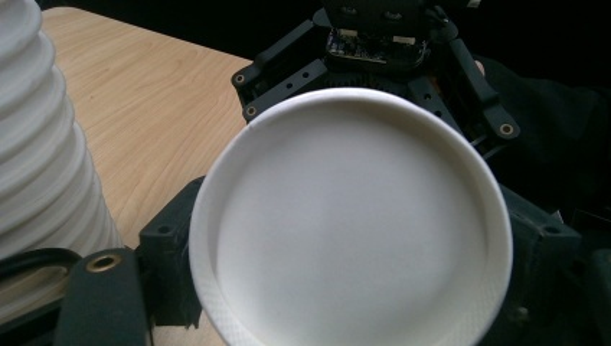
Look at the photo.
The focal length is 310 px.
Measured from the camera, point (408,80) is 147 mm away.
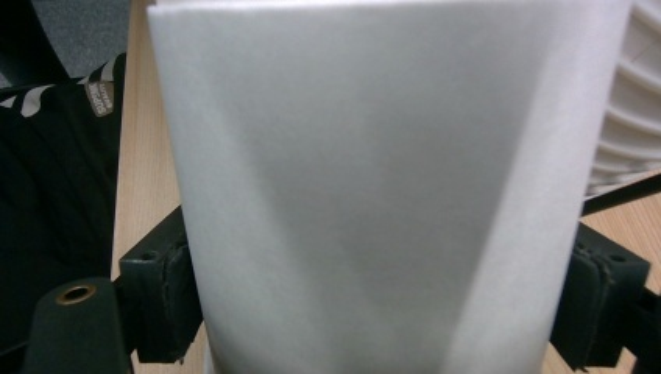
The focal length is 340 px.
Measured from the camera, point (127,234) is 193 mm away.
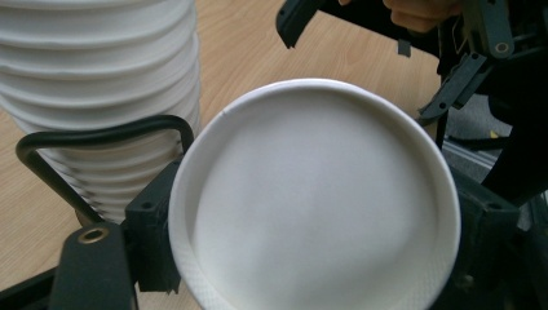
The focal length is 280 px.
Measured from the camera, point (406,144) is 71 mm away.
